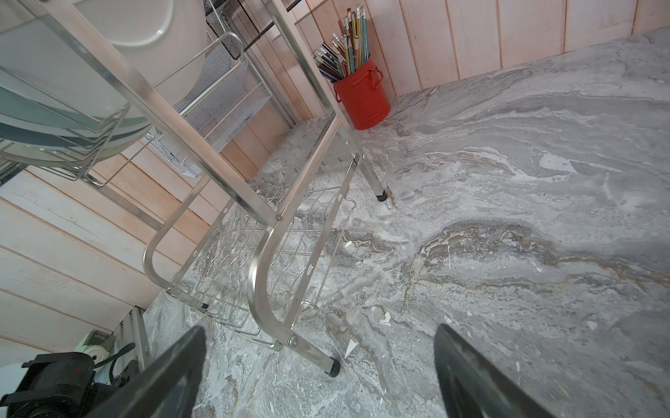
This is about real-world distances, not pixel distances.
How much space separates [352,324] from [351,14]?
48.5 cm

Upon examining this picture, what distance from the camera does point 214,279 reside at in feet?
1.647

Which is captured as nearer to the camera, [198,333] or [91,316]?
[198,333]

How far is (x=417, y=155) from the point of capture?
385 millimetres

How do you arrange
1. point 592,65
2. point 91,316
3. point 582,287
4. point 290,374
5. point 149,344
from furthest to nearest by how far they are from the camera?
1. point 91,316
2. point 149,344
3. point 592,65
4. point 290,374
5. point 582,287

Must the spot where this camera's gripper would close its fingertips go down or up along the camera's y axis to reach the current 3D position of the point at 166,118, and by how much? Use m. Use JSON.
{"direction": "up", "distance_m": 0.099}

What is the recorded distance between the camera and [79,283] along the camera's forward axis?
0.569 metres

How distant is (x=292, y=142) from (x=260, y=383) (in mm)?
609

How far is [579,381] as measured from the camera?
0.523 ft

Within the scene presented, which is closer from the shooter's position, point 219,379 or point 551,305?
point 551,305

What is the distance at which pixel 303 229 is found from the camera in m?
0.440

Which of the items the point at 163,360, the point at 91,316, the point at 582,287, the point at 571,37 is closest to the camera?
the point at 163,360

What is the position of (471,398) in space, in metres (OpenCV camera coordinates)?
(0.051, 0.060, 0.077)

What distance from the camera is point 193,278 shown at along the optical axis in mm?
557

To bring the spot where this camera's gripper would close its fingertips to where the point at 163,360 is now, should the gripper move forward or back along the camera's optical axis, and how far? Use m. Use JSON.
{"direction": "back", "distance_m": 0.024}

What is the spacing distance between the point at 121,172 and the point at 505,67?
0.870 meters

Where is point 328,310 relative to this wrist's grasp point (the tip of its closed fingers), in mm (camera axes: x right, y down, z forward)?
(14, 77, 207)

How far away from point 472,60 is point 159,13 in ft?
1.643

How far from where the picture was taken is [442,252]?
265mm

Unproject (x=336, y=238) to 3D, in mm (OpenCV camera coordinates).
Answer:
(29, 49, 374)

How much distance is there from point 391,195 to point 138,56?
32.3 centimetres

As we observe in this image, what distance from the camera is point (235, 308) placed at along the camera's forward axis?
1.319 ft

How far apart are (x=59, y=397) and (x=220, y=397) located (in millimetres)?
197

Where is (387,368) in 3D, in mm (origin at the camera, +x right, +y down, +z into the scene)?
(66, 148, 226)

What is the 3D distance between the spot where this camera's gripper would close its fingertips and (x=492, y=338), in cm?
18.8

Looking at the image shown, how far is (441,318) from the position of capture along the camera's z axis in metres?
0.226

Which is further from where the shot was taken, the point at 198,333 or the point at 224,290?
the point at 224,290
